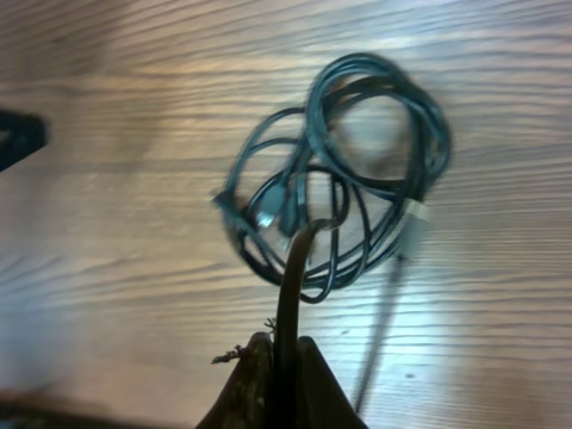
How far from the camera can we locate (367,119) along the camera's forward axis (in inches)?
10.45

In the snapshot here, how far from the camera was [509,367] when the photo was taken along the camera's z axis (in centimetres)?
29.3

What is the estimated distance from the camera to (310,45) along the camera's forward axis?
261mm

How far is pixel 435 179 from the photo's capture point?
0.27 metres

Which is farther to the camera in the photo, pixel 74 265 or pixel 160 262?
pixel 74 265

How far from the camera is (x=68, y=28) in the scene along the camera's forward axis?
0.31 m

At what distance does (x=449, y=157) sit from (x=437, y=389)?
0.19 m

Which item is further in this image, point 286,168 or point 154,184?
point 154,184

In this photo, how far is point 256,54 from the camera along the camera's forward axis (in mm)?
272

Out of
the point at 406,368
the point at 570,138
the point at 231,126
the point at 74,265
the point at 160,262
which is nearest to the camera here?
the point at 570,138

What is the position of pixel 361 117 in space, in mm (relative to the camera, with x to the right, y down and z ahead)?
(52, -67, 266)

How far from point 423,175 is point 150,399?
36.3 centimetres

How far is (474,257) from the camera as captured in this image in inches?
10.82

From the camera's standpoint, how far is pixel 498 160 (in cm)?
25.1

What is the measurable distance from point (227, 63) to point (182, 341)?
25.9 cm

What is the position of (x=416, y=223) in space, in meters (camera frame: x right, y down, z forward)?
(0.095, 0.006, 0.279)

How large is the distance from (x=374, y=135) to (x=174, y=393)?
1.079 feet

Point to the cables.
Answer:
[335, 176]
